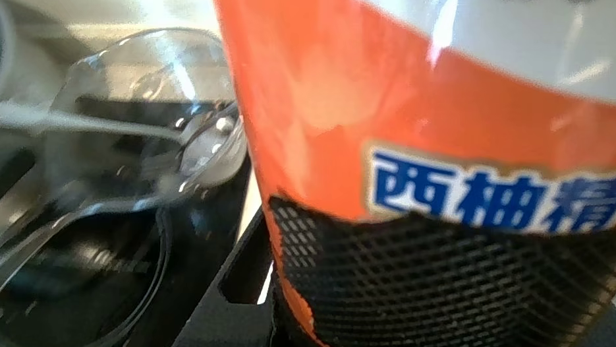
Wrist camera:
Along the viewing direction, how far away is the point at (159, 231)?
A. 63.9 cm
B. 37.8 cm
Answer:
B
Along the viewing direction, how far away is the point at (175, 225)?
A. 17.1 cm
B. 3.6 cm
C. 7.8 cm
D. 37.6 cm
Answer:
D
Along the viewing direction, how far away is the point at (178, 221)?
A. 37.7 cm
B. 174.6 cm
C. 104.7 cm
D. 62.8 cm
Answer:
A
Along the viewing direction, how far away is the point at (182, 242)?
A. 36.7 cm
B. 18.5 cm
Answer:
A
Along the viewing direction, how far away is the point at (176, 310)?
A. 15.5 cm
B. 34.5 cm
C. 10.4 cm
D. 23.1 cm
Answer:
B
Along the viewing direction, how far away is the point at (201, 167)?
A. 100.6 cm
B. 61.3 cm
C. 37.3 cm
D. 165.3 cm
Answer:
C
